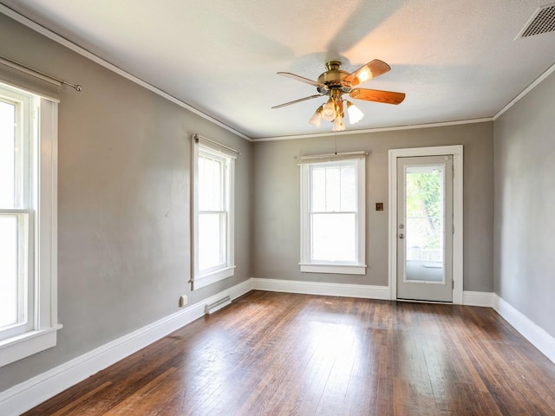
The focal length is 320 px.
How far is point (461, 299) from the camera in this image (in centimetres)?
432

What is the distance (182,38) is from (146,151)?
3.94ft

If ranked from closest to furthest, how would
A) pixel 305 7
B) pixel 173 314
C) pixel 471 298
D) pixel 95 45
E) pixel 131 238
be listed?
pixel 305 7, pixel 95 45, pixel 131 238, pixel 173 314, pixel 471 298

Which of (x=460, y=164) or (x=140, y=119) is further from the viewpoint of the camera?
(x=460, y=164)

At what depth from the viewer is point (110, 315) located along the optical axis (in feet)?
8.68

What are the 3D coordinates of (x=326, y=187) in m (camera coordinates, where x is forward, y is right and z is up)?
(5.01, 0.77, 0.32)

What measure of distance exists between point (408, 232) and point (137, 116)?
12.2 feet

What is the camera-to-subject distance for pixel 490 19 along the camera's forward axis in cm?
203

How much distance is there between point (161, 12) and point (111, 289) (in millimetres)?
2111

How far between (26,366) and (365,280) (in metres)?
3.98

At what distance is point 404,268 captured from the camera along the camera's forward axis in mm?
4566

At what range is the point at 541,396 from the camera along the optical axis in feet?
7.21

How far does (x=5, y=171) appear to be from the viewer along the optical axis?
2.02 meters

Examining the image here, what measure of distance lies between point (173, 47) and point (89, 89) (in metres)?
0.74

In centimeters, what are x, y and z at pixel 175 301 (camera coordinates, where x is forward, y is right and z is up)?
(344, -110, -101)

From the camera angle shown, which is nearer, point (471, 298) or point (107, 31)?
point (107, 31)

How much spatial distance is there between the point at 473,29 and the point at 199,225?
10.9ft

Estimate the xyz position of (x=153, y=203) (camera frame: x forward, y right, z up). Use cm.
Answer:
(315, -123, 5)

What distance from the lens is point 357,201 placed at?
479 cm

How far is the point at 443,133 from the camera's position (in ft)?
14.5

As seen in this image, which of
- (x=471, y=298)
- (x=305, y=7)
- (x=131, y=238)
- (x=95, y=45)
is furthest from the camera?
(x=471, y=298)

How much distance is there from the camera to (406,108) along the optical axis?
3811 millimetres

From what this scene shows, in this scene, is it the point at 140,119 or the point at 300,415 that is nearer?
the point at 300,415
